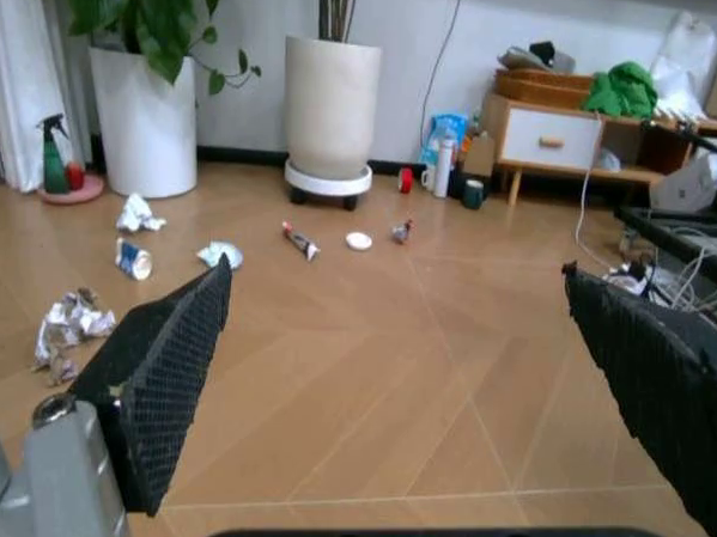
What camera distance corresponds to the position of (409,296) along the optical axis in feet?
3.920

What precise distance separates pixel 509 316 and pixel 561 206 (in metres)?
1.177

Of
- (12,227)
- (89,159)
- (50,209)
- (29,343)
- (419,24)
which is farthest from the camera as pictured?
(419,24)

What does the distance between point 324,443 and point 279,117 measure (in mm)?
1608

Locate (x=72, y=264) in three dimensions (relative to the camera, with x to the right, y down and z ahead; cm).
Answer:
(-83.8, -0.8, 111.8)

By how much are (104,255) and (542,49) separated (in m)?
1.934

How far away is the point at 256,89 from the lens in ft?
6.552

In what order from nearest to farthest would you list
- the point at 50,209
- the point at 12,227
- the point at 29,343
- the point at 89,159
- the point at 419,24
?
the point at 29,343, the point at 12,227, the point at 50,209, the point at 89,159, the point at 419,24

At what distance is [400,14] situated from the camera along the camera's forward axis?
1.955 metres

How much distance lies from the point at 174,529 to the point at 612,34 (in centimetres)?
255.2

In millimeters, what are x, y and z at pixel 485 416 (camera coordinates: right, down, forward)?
(274, 239, 833)

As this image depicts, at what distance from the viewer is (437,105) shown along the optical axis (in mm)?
2113

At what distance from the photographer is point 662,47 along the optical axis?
213.2 cm

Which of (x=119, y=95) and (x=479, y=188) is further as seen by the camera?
(x=479, y=188)

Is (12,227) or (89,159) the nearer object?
(12,227)

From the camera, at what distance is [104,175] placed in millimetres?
1734

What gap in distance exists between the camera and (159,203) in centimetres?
155.7

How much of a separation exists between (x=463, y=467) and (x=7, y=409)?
0.858 m

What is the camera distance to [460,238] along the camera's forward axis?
5.226ft

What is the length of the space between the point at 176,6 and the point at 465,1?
1.381 metres

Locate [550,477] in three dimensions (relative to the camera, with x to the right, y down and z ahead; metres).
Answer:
(0.362, 0.296, 0.728)

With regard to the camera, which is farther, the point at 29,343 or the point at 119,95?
the point at 119,95

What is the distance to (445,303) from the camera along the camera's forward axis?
1.183 metres
